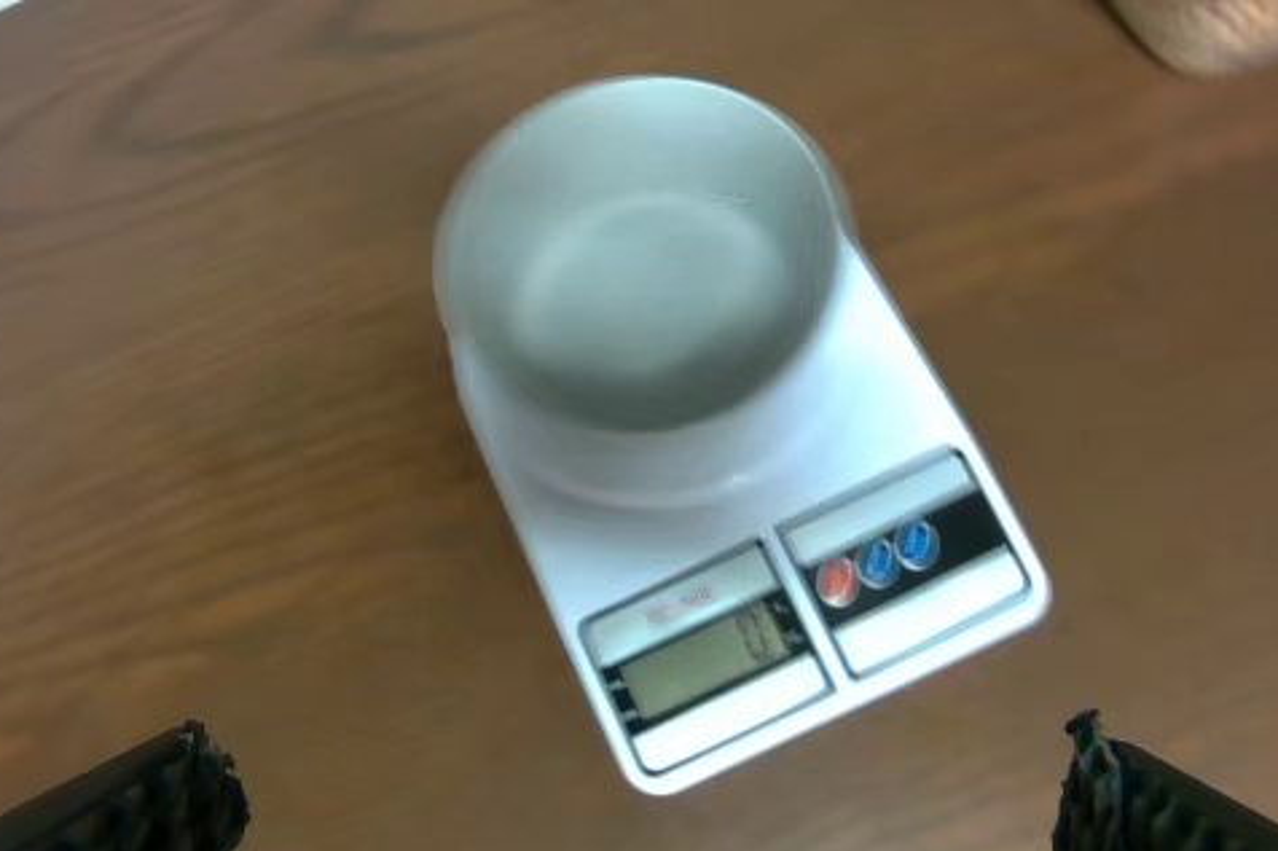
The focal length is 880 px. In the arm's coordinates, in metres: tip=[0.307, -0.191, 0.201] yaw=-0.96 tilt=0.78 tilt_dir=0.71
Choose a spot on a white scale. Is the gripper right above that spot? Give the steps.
White scale: at (782, 554)
Spot straight below the gripper: (702, 779)
Offset right in the image ≈ 0.026 m
Offset up in the image ≈ 0.071 m
Image right, in the arm's axes = (cos(yaw), sin(yaw)) = (cos(-0.96), sin(-0.96)) = (0.574, -0.819)
Image up, in the arm's axes = (-sin(yaw), cos(yaw)) = (0.819, 0.574)
Move = offset right × image right + offset up × image up = 0.026 × (0.574, -0.819) + 0.071 × (0.819, 0.574) = (0.073, 0.019) m
New position = tip + move = (0.307, -0.191) + (0.073, 0.019) = (0.380, -0.172) m
Distance to move = √(0.073² + 0.019²) = 0.075 m
Lined up (within 0.02 m)? 0.075 ≥ 0.02, so no
